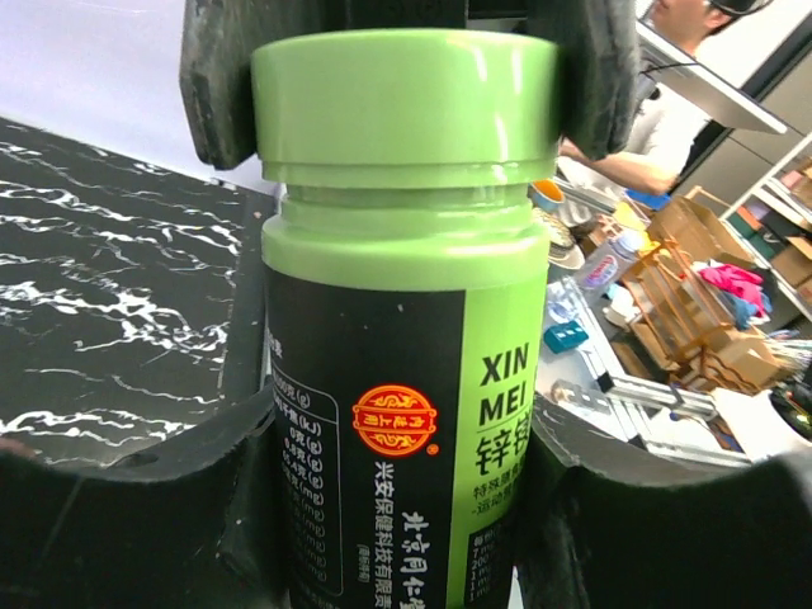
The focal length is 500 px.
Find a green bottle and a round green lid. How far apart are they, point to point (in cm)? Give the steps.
Green bottle: at (407, 138), depth ≈ 6.2 cm
Round green lid: at (362, 108), depth ≈ 6.2 cm
Offset across the image ≈ 0.7 cm
Depth offset = 6.2 - 6.2 = 0.0 cm
Distance = √(offset across the image² + depth offset²) = √(0.7² + 0.0²) = 0.7 cm
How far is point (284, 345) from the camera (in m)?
0.079
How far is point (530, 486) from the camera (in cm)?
9.7
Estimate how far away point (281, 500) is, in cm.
10.2
